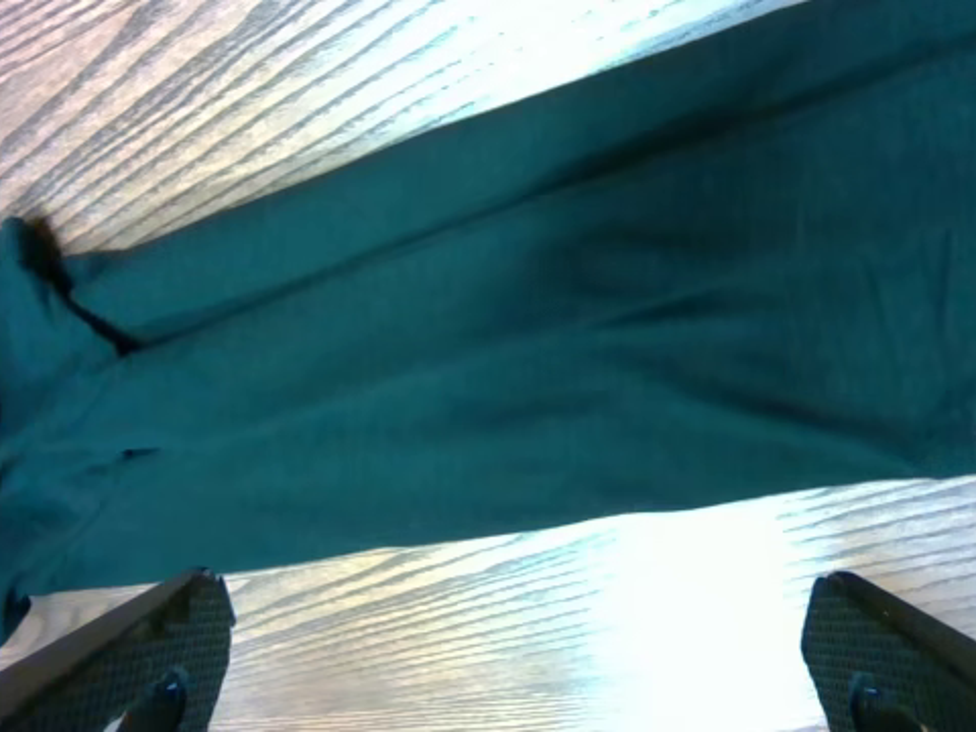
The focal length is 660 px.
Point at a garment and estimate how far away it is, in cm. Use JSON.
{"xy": [625, 303], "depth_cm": 27.4}
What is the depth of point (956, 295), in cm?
24.9
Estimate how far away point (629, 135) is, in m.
0.25
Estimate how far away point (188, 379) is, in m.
0.32
